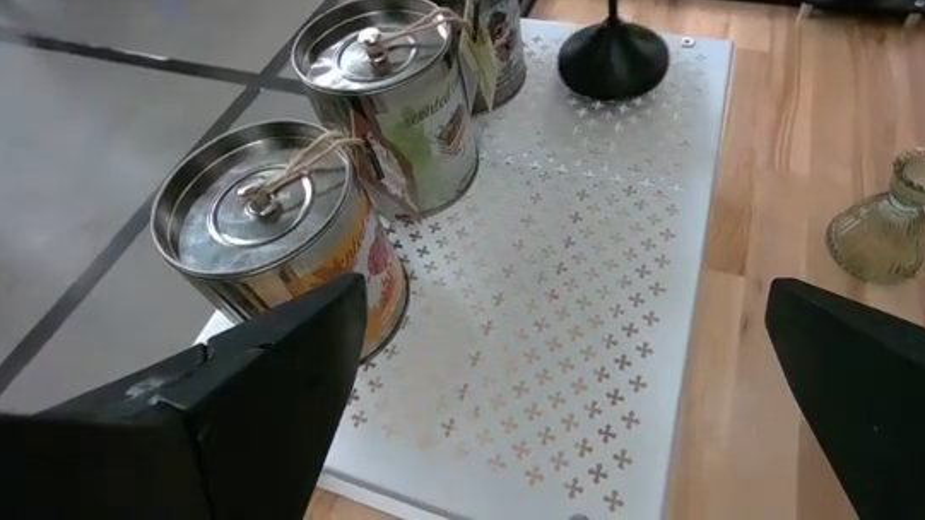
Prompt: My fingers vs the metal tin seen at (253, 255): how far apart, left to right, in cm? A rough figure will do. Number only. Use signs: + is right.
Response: -11

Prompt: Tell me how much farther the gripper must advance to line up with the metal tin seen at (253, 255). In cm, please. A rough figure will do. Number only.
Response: 8

